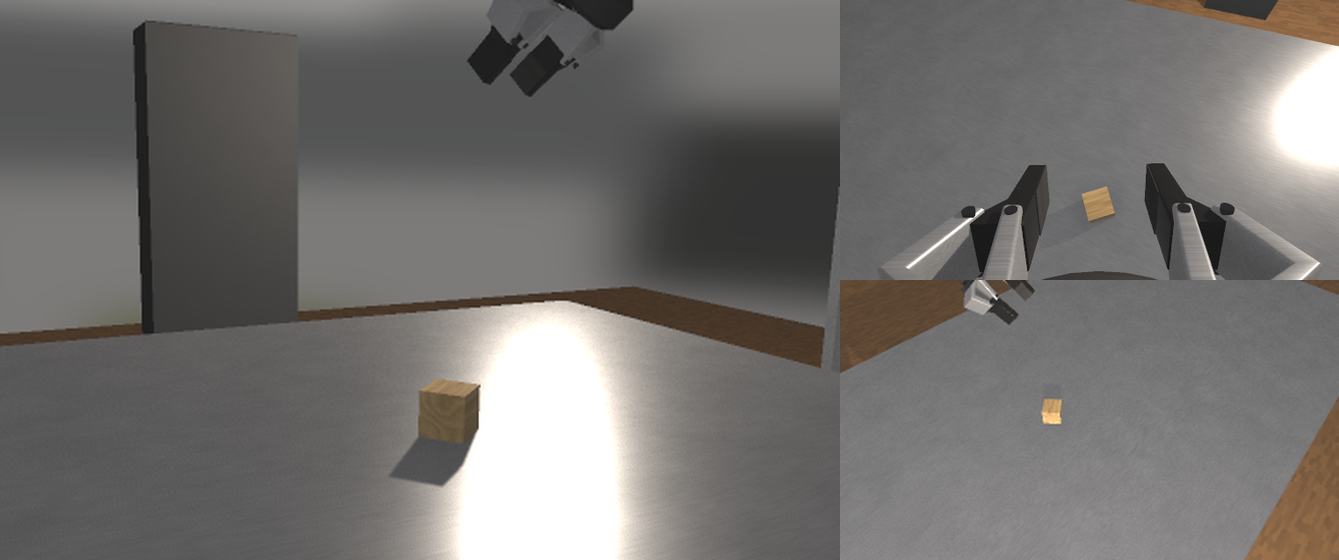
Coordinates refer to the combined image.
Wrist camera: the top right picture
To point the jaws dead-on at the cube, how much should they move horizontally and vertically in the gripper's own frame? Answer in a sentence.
Translate 5 millimetres right and 151 millimetres down.
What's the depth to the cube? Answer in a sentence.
Its depth is about 344 millimetres.
